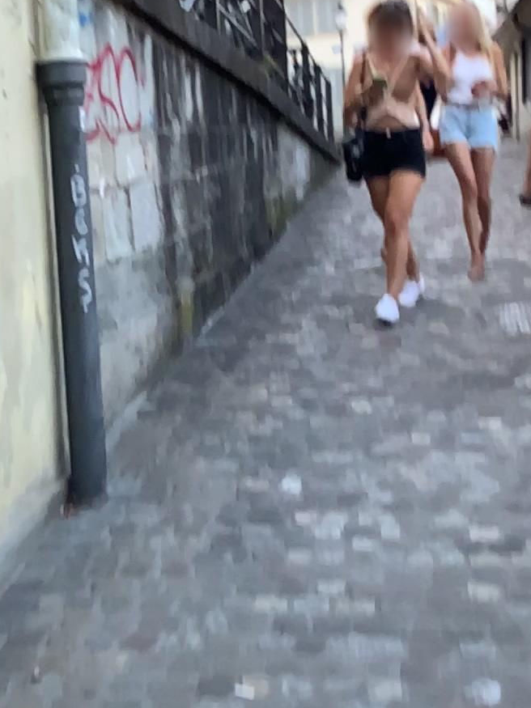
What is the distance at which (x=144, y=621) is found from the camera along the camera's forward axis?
313 centimetres

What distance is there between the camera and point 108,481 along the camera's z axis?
163 inches

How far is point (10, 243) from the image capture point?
366 centimetres

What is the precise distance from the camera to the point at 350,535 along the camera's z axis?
3603 mm

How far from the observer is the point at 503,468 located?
4.09m

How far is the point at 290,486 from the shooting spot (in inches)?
157
